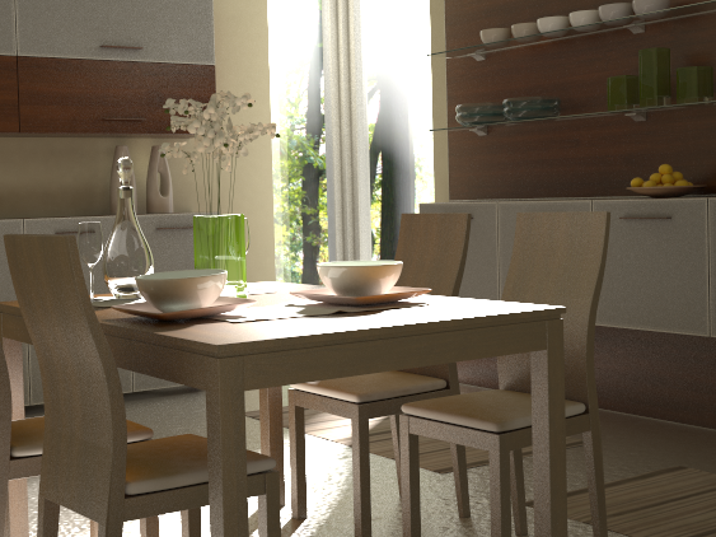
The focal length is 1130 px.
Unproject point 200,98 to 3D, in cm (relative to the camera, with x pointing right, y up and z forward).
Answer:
(-89, 96, 631)

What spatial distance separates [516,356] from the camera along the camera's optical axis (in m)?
3.48

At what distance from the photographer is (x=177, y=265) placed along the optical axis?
6.26m

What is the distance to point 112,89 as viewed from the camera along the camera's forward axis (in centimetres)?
599

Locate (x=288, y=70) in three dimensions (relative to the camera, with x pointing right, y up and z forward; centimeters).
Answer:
(-45, 127, 718)

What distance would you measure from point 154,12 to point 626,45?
2.53m

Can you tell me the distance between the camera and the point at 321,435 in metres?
5.13

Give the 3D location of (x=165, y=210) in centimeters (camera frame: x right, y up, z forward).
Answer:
(-108, 33, 632)

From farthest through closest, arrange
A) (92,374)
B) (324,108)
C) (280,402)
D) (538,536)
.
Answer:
(324,108), (280,402), (538,536), (92,374)

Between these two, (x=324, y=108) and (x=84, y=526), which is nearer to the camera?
(x=84, y=526)

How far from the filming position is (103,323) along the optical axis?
2.73m

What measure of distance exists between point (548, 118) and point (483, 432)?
2.70m

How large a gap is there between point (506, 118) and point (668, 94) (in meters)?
0.90

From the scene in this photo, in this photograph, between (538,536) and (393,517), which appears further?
(393,517)

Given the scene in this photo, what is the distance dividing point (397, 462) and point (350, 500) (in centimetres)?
22

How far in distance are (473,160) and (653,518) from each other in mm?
2895

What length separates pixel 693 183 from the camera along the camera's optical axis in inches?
201

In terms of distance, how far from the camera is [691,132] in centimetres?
510

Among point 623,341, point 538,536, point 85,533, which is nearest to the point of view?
point 538,536

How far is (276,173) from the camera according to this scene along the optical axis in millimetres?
7163

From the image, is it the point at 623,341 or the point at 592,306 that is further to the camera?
the point at 623,341

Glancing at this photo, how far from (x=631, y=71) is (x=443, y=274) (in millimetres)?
2067

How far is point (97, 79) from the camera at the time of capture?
19.5 ft
